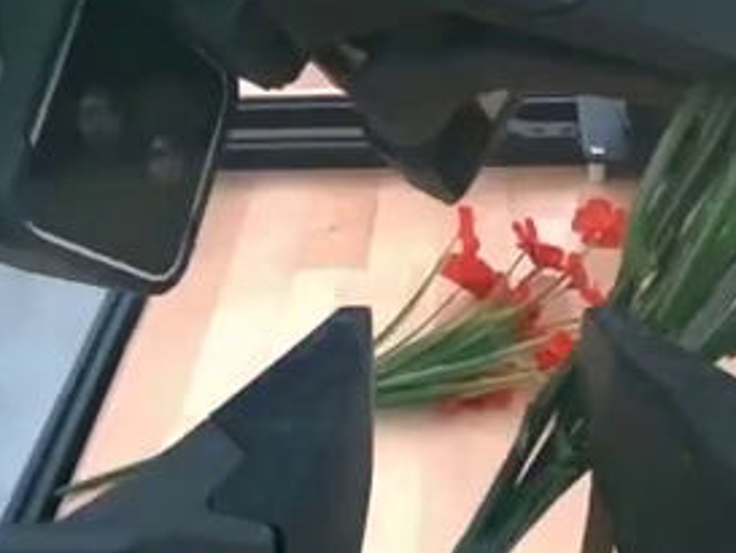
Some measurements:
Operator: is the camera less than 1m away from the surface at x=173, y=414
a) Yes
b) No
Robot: a) Yes
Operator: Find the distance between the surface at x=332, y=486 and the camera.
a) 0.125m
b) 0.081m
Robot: b) 0.081m
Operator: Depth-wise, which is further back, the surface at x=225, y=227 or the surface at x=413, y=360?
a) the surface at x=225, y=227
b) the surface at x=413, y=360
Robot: a) the surface at x=225, y=227
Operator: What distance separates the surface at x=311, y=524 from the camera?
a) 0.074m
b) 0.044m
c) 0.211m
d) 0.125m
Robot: a) 0.074m
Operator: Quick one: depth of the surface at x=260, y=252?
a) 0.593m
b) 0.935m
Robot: a) 0.593m
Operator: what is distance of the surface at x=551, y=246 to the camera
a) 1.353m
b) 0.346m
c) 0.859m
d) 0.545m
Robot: d) 0.545m
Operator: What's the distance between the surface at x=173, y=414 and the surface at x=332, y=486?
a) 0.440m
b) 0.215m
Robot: a) 0.440m
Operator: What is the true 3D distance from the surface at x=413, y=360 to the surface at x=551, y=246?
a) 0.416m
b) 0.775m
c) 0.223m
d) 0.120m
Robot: d) 0.120m
